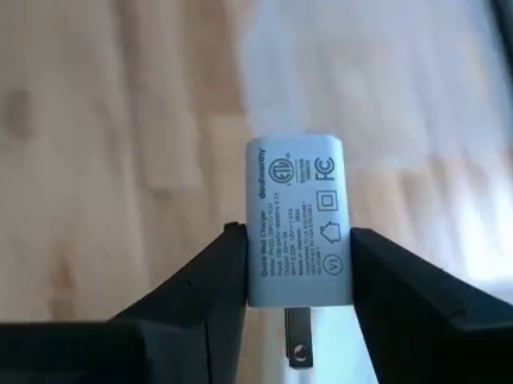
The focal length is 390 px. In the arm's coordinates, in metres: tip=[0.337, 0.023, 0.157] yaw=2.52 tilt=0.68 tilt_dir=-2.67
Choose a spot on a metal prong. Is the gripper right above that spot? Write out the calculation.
Metal prong: pixel (299, 348)
Where the gripper would land: (302, 238)
Offset right in the image ≈ -0.003 m
Offset up in the image ≈ -0.029 m
Image right, in the arm's axes = (cos(yaw), sin(yaw)) = (cos(2.52), sin(2.52)) = (-0.813, 0.582)
Image up, in the arm's axes = (-sin(yaw), cos(yaw)) = (-0.582, -0.813)
Move = offset right · image right + offset up · image up = -0.003 · (-0.813, 0.582) + (-0.029) · (-0.582, -0.813) = (0.019, 0.022) m
Goal = tip + move = (0.337, 0.023) + (0.019, 0.022) = (0.356, 0.045) m
Distance to move = √(0.019² + 0.022²) = 0.029 m
Lined up (within 0.02 m)? 0.029 ≥ 0.02, so no
